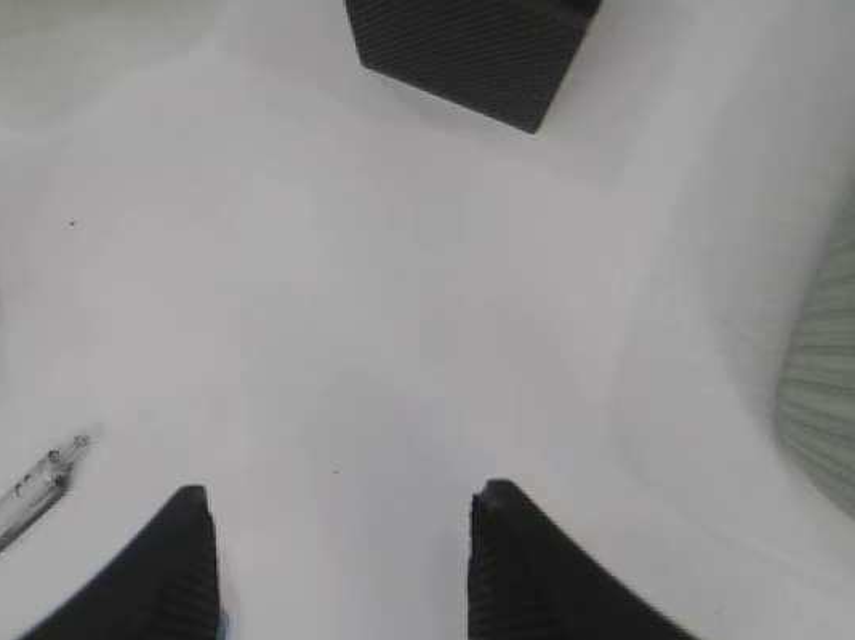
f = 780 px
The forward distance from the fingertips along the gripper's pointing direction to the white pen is 15 cm.
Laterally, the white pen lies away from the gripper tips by 11 cm left.
